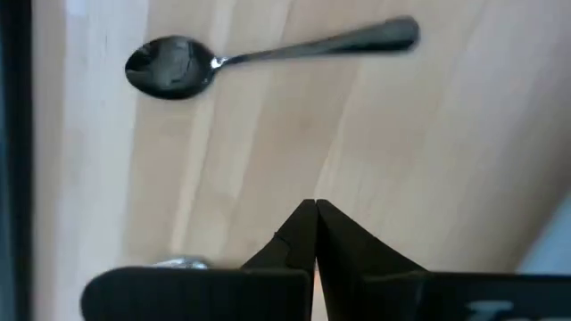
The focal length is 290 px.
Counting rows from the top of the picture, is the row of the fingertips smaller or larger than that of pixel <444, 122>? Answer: larger
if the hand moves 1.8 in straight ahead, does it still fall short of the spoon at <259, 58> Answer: yes
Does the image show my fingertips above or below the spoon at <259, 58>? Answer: below
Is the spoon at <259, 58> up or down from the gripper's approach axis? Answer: up
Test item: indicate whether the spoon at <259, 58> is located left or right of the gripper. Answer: left
